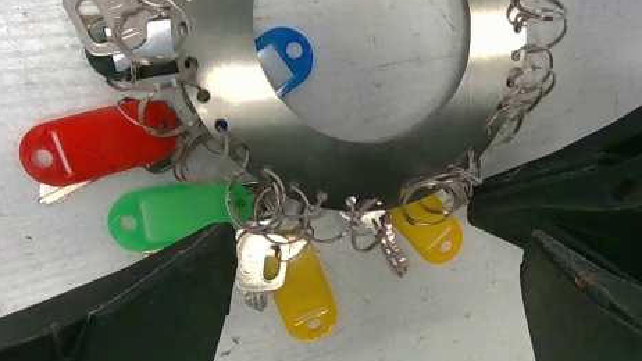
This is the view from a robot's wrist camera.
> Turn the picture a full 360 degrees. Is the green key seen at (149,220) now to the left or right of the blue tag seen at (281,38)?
left
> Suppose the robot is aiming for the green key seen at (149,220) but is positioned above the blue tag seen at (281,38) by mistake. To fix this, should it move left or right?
left
